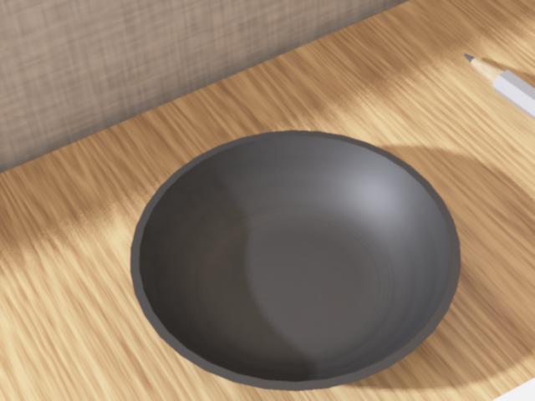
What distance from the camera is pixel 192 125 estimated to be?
37.3 centimetres

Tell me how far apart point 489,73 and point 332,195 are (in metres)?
0.095

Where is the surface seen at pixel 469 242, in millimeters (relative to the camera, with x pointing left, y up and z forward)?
(-72, -15, 327)

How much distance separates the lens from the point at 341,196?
331 millimetres

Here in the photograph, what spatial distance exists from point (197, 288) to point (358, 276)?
0.055 meters

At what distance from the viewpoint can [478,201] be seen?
1.116ft

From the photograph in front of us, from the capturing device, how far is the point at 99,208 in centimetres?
34.5

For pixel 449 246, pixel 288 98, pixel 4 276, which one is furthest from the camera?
pixel 288 98

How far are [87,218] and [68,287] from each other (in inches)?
1.26

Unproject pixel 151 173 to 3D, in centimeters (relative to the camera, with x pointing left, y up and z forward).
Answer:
(4.5, 1.1, 35.6)

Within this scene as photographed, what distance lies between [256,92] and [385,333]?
0.134 metres

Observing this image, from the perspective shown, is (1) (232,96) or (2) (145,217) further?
(1) (232,96)

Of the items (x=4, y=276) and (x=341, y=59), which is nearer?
(x=4, y=276)

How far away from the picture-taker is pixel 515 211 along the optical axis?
336mm

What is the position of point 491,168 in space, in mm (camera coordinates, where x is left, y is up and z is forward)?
(-86, 12, 351)

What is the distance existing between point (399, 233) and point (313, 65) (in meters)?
0.107

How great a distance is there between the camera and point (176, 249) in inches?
12.38

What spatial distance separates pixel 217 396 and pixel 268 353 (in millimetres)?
21

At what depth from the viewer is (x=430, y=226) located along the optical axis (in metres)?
0.308

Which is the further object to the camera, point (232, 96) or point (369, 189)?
point (232, 96)

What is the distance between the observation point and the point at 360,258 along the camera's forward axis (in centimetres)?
31.9

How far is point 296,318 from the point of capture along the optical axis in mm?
304

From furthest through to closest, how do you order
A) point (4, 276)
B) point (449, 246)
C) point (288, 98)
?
point (288, 98) > point (4, 276) > point (449, 246)
